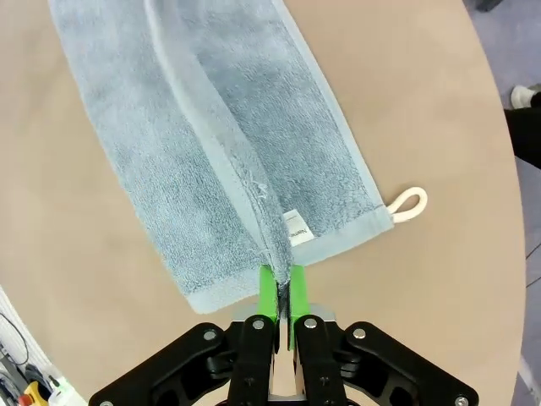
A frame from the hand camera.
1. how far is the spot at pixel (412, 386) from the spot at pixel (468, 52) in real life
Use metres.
Approx. 0.222 metres.
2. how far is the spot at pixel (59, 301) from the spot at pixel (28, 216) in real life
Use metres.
Approx. 0.104 metres.
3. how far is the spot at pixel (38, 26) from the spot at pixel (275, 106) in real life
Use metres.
Approx. 0.256 metres.
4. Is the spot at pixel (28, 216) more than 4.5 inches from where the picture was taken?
Yes.
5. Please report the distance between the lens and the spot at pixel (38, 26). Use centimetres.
Approx. 19.7 centimetres.
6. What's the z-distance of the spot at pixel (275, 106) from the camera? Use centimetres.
Approx. 20.1 centimetres.
